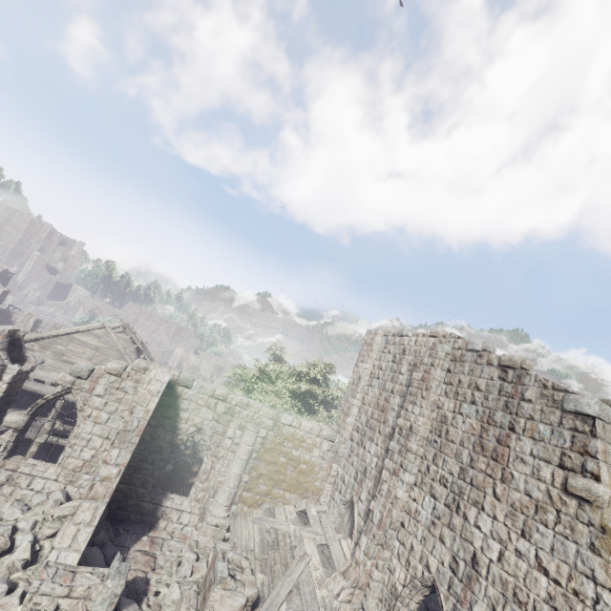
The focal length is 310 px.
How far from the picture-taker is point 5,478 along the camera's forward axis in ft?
36.8

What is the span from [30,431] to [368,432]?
17.6 m

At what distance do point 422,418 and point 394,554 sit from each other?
15.1 ft

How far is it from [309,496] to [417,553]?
255 inches

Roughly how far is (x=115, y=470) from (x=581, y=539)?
495 inches

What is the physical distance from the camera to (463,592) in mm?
8227

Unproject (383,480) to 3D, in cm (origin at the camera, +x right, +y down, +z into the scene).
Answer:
(305, 686, 1196)

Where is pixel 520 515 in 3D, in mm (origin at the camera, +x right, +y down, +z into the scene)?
(5536, 5388, 7855)

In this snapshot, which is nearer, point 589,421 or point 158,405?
point 589,421

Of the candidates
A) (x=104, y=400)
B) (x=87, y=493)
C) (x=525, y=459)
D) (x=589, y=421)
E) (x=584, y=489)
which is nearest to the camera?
(x=584, y=489)

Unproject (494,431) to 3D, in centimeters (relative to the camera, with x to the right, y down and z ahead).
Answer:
(579, 385, 938)

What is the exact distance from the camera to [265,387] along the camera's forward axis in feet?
71.6

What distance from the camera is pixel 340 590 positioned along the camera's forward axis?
1035 centimetres

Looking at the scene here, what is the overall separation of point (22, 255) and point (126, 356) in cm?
8615

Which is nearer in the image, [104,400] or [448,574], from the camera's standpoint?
[448,574]

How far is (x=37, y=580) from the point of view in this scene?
7.52 m

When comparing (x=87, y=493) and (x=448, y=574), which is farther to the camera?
(x=87, y=493)

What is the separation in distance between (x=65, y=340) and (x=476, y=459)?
22630mm

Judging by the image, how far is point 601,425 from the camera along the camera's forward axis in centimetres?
739

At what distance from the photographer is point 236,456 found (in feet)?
45.0

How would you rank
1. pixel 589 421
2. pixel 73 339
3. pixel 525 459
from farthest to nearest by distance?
1. pixel 73 339
2. pixel 525 459
3. pixel 589 421

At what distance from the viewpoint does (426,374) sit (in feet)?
40.3

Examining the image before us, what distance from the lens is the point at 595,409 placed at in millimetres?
7418
